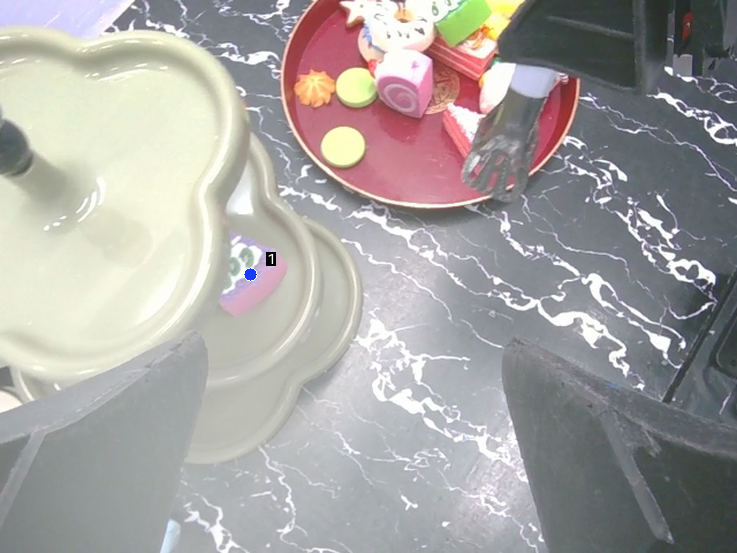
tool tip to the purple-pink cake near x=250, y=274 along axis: 4.8 inches.
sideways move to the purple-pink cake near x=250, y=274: Left by 2.6 inches.
